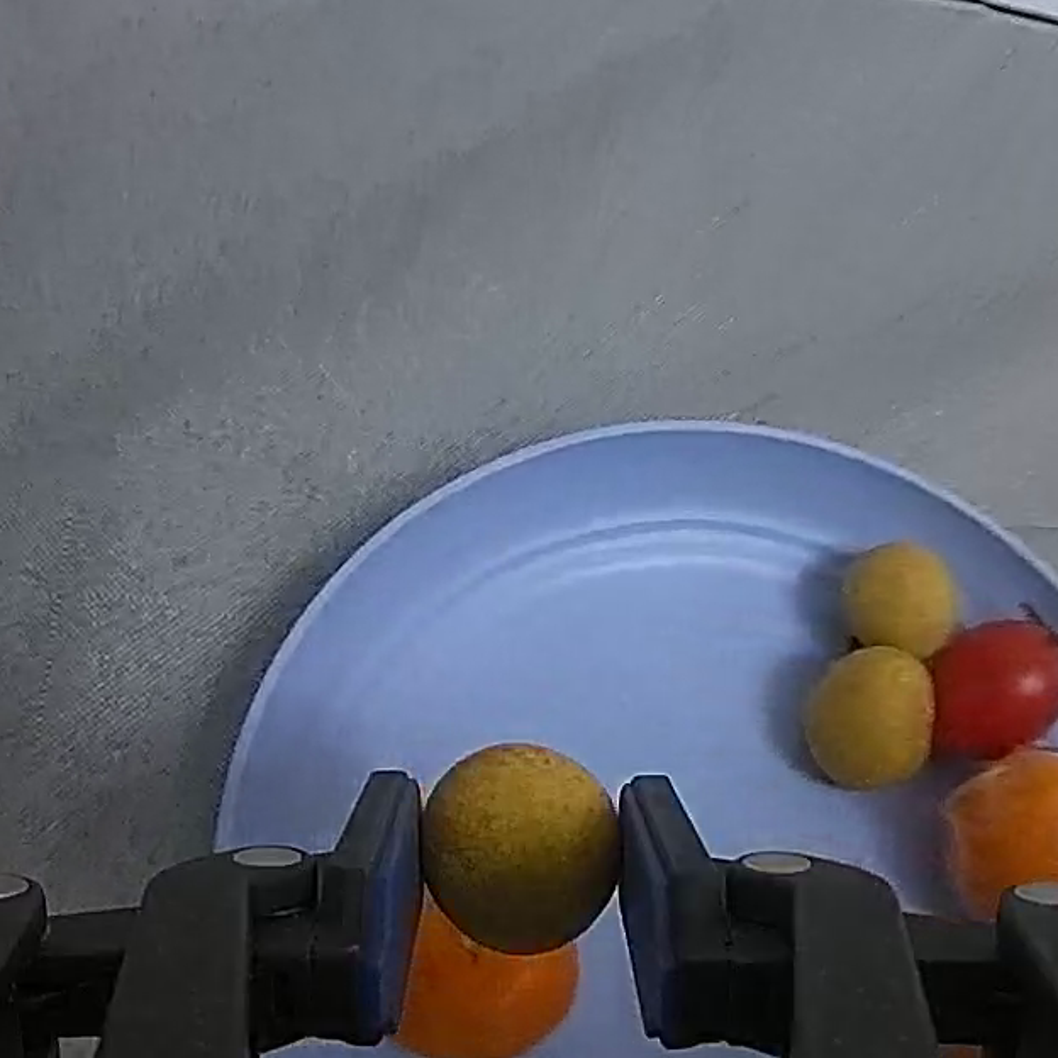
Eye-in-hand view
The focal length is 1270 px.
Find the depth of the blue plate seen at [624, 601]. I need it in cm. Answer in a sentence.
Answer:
The blue plate seen at [624, 601] is at a depth of 25.9 centimetres.
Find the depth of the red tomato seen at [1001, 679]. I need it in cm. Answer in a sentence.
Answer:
The red tomato seen at [1001, 679] is at a depth of 24.0 centimetres.
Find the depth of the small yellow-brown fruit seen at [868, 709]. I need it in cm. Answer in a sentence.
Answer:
The small yellow-brown fruit seen at [868, 709] is at a depth of 23.8 centimetres.
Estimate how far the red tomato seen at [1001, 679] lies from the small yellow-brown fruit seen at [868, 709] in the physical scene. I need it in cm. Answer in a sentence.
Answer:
The distance separating the small yellow-brown fruit seen at [868, 709] and the red tomato seen at [1001, 679] is roughly 2.9 centimetres.
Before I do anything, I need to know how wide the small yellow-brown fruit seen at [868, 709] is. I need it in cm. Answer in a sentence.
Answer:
From the image, the width of the small yellow-brown fruit seen at [868, 709] is estimated at 2.6 centimetres.
